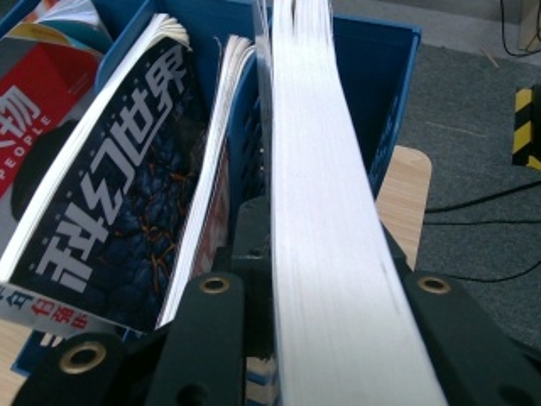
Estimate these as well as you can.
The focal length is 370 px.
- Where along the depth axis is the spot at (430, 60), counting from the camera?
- I'd estimate 53.7 inches.
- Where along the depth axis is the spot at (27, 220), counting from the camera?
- I'd estimate 6.9 inches.
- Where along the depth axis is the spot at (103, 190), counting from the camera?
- I'd estimate 8.5 inches.
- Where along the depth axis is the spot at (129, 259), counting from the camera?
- I'd estimate 10.0 inches.
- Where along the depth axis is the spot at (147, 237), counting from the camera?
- I'd estimate 10.8 inches.
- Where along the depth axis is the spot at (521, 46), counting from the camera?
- I'd estimate 53.4 inches.
